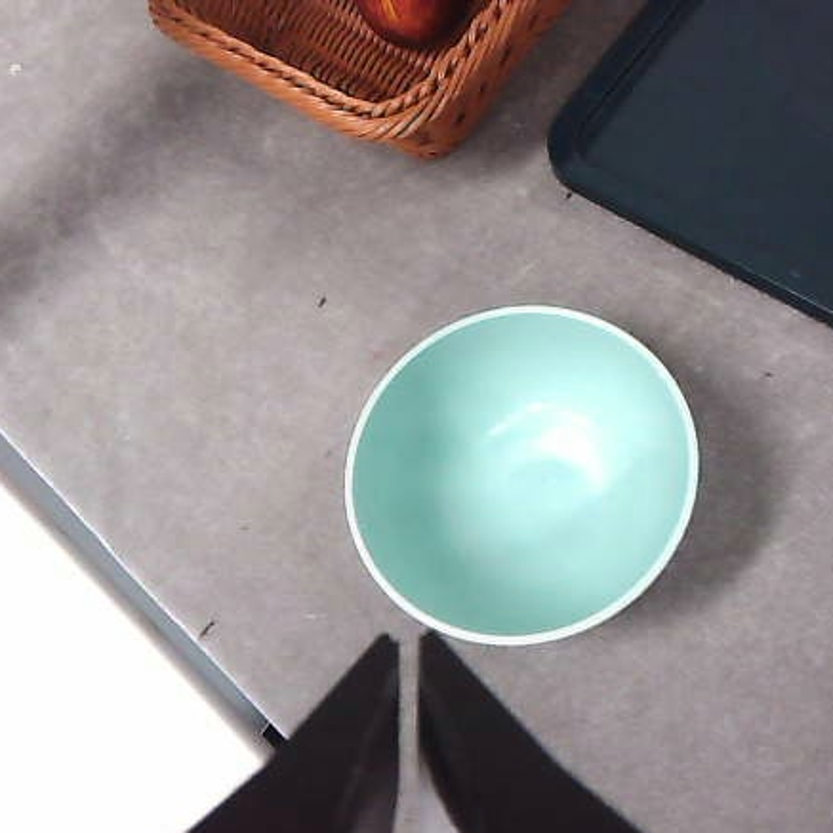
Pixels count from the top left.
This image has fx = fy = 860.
A gripper closing on the empty teal bowl needs an opening of about 4.6 in.
Seen from the camera, the empty teal bowl lies at a depth of 13.4 in.
The photo places the tray at a depth of 13.4 in.
